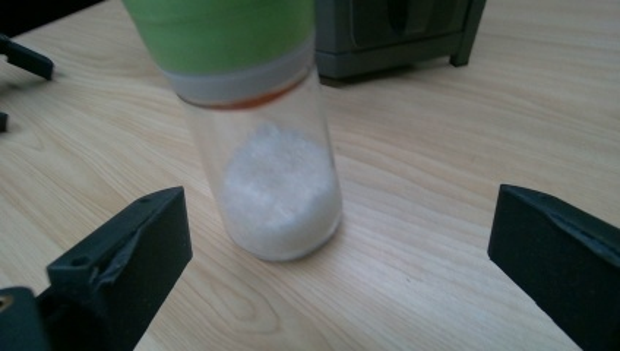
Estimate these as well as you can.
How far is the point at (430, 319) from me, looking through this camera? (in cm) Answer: 14.3 centimetres
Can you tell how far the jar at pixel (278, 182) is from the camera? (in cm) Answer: 12.8 centimetres
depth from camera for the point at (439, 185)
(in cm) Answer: 18.7 centimetres
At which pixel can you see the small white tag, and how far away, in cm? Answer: Not in frame
